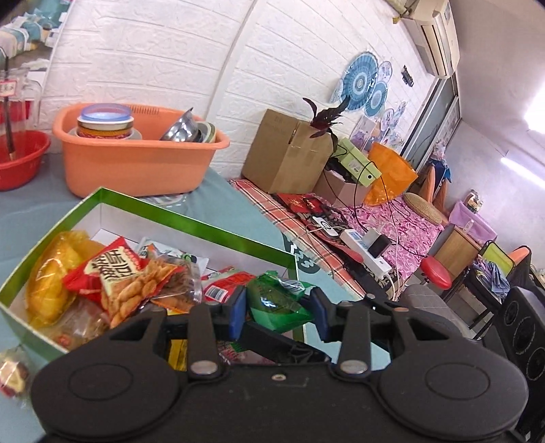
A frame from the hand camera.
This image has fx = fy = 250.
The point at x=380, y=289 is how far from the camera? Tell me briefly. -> It's 0.63 m away.
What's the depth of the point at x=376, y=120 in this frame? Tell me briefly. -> Looks like 1.29 m.
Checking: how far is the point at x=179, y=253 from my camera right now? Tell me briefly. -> Around 0.31 m.
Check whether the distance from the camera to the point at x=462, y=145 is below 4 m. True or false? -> true
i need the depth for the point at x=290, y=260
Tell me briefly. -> The point at x=290, y=260 sits about 0.33 m away.
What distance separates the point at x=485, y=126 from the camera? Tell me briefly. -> About 2.18 m from the camera.
